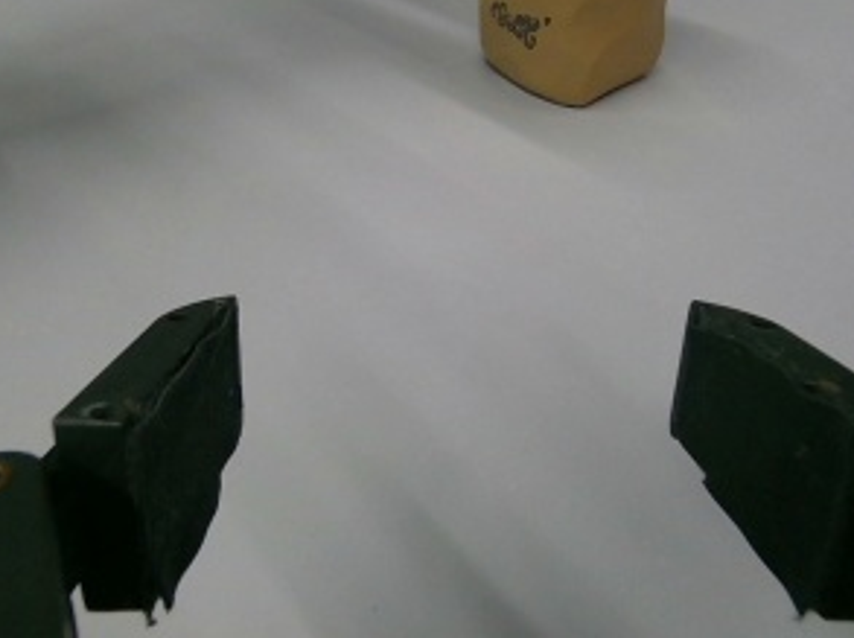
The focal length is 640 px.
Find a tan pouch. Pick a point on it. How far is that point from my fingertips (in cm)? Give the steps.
Where the fingertips would meet: pixel (445, 325), depth ≈ 11.2 cm
Tan pouch: pixel (575, 27), depth ≈ 25.6 cm
Forward = object depth - fingertip depth = 25.6 - 11.2 = 14.4 cm
Right of the fingertips ≈ 6.4 cm
Down from the fingertips ≈ -11.2 cm
Distance = √(forward² + right² + down²) = √(14.4² + 6.4² + (-11.2)²) = 19.3 cm
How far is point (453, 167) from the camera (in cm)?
26.4
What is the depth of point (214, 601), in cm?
15.9
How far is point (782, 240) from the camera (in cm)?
21.4
